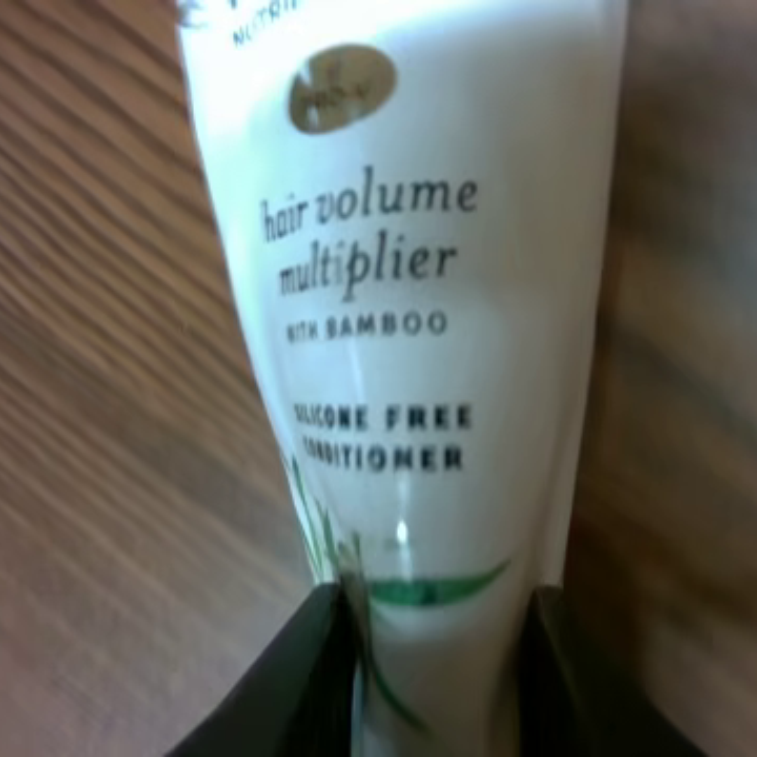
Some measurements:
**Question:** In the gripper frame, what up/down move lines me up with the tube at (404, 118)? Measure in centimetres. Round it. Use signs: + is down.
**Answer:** -6

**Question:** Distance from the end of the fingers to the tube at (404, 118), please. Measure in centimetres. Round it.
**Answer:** 7

